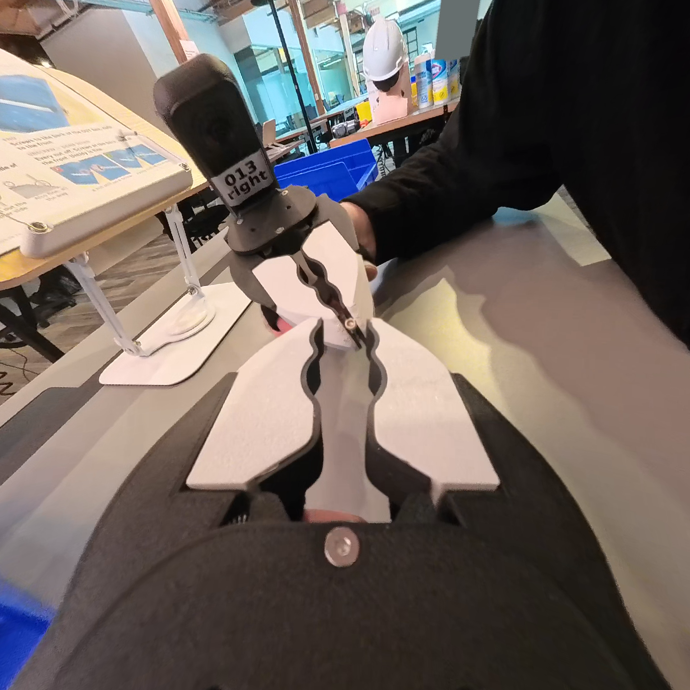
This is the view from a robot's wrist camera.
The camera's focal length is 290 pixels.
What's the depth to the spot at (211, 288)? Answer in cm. The camera is 51.2 cm from the spot at (211, 288).
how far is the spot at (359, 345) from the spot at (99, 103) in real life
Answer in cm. Somewhere around 51.1 cm.
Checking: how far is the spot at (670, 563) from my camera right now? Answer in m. 0.128 m.
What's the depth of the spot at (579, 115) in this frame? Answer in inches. About 9.0 in from the camera.
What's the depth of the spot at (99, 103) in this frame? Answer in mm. 382 mm from the camera.
